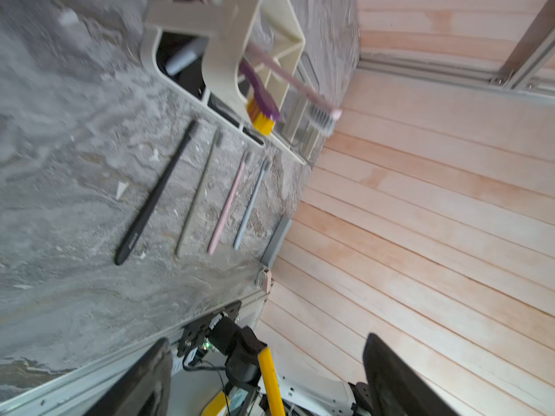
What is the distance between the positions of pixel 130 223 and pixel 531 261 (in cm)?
84.5

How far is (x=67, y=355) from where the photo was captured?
0.251 m

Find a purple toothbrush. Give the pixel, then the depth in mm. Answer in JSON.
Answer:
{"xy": [262, 102], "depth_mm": 135}

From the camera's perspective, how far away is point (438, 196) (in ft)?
2.150

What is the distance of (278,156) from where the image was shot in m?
0.495

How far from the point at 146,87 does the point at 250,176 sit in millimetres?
233

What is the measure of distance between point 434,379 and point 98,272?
0.821m

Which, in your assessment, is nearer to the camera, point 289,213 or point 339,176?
point 289,213

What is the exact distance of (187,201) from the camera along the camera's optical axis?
322 millimetres

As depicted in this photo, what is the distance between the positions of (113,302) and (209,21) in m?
0.301

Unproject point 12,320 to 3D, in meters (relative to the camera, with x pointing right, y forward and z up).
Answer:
(-0.235, 0.194, -0.094)

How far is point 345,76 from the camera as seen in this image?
647 millimetres

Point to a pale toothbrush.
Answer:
(301, 84)

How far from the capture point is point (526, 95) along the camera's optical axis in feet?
1.924

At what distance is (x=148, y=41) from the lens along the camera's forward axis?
7.79 inches

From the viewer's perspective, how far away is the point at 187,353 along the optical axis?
46.9cm

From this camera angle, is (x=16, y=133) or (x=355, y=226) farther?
(x=355, y=226)

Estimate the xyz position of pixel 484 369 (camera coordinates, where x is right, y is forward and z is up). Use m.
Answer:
(0.522, 0.603, -0.382)

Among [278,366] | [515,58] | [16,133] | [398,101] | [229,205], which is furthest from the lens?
[398,101]
